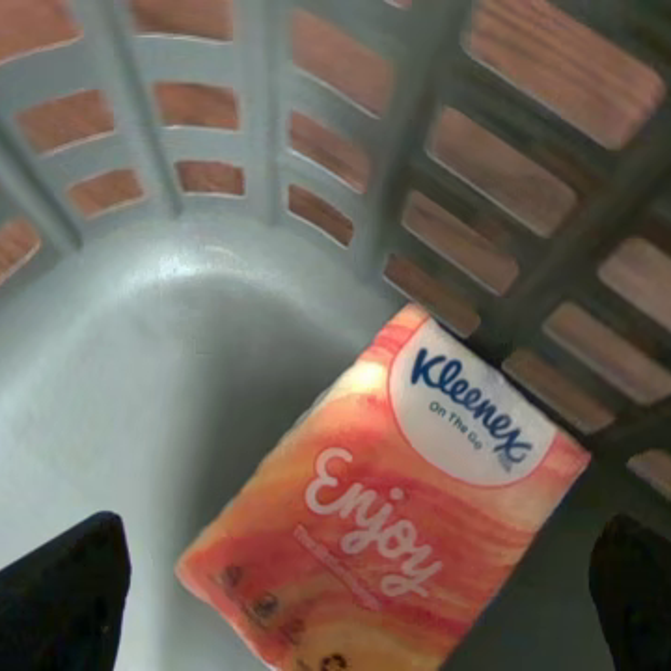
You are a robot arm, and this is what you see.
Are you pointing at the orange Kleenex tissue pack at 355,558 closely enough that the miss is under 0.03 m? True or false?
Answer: True
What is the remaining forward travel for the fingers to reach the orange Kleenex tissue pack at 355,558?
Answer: 1.3 cm along the approach axis.
